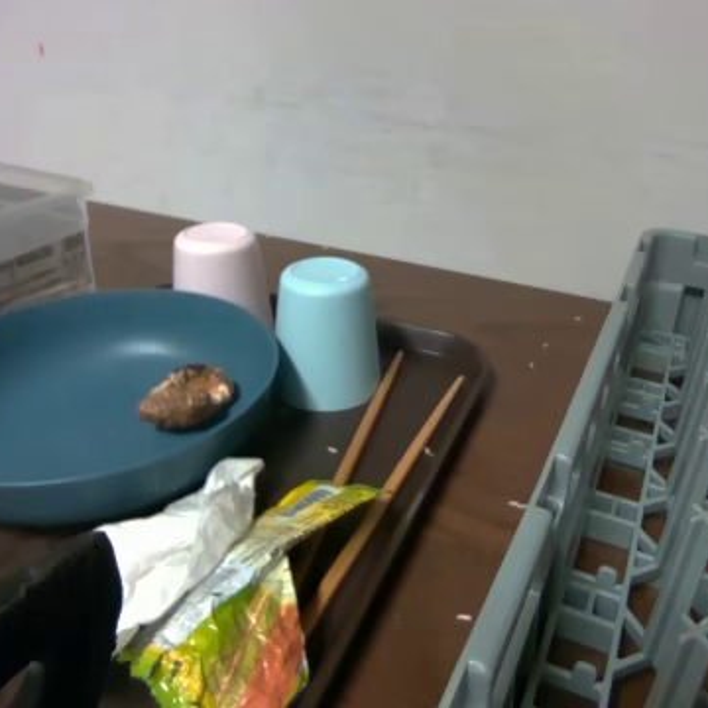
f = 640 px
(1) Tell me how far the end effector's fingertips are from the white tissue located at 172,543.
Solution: 212 mm.
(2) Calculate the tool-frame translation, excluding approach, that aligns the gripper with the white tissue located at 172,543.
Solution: Left: 117 mm / down: 113 mm.
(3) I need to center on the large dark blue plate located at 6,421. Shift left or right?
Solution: Left.
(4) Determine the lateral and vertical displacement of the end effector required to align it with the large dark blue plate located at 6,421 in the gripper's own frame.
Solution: Left: 264 mm / down: 123 mm.
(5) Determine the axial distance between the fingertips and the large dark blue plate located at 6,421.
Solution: 251 mm.
